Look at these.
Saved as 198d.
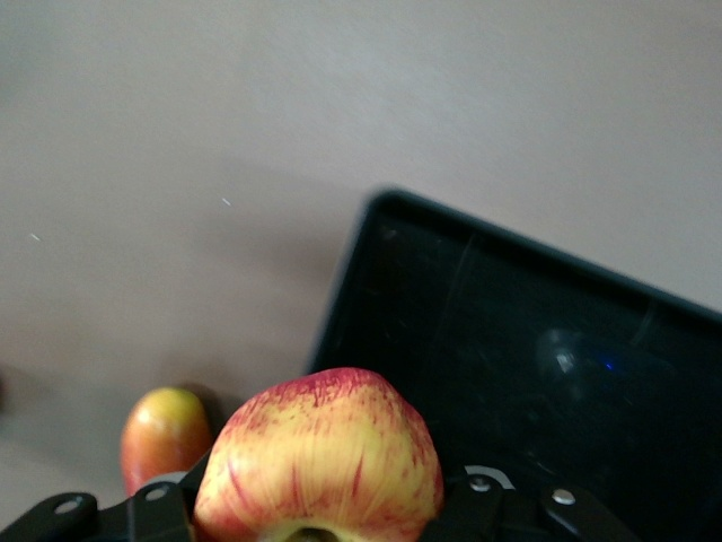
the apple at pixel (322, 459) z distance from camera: 0.107m.
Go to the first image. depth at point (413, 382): 0.327m.
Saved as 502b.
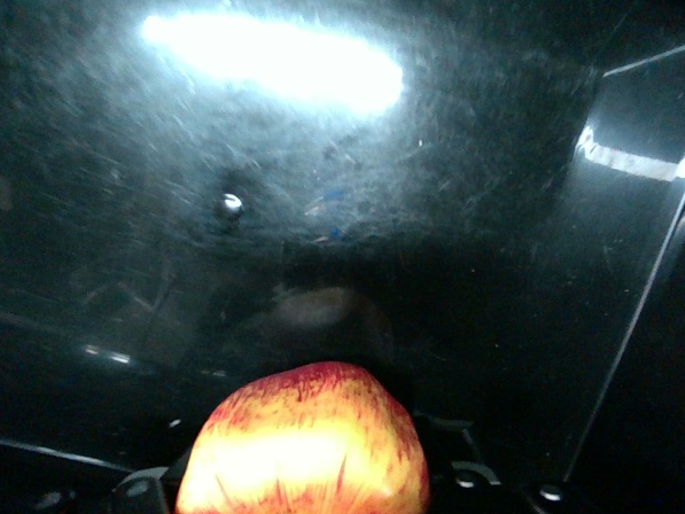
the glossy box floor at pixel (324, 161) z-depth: 0.145m.
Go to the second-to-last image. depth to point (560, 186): 0.290m.
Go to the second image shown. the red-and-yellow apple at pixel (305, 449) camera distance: 0.105m.
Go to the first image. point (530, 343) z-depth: 0.316m.
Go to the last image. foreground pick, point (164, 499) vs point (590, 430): Point (164, 499).
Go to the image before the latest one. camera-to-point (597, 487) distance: 0.342m.
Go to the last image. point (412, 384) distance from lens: 0.160m.
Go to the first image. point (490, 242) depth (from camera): 0.300m.
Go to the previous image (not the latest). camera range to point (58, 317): 0.328m.
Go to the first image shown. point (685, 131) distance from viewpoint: 0.278m.
